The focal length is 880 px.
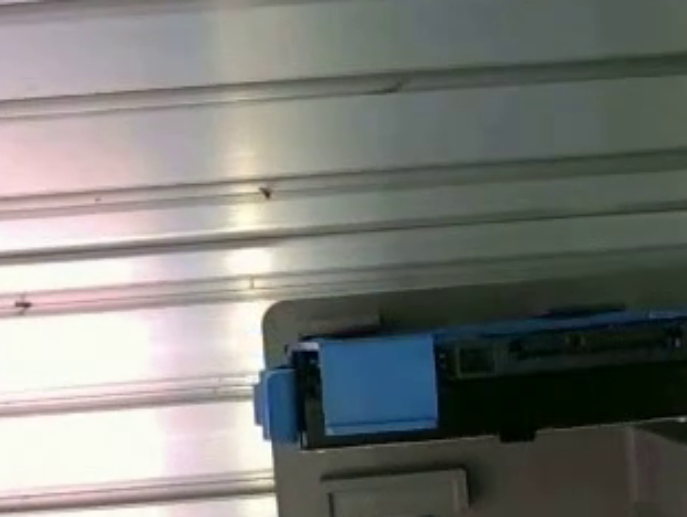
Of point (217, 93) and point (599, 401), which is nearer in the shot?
point (599, 401)

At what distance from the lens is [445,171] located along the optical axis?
14.26 inches

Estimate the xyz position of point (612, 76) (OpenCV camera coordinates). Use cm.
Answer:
(11.2, -7.6, 36.1)

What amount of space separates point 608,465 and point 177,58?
24.1cm

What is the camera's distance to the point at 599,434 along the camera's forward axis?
1.120 feet

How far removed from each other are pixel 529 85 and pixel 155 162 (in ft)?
0.514

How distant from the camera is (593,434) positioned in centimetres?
34.1

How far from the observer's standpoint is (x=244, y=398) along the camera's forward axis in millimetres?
358

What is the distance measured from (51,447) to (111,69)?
0.157 m

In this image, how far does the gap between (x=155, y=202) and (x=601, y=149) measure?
18.5 centimetres

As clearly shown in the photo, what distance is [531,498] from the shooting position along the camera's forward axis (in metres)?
0.340

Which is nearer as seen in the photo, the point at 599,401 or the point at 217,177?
the point at 599,401

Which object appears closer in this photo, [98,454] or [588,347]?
[588,347]

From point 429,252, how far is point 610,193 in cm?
7.9

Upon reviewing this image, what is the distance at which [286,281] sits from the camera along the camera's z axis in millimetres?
362

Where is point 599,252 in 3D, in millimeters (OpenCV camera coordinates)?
(106, -2, 355)

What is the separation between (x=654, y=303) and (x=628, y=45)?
0.355ft

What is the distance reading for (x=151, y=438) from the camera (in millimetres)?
360

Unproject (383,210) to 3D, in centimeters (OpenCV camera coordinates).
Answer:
(1.7, -1.9, 36.2)

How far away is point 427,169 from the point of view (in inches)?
14.28

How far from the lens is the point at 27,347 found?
0.365 meters
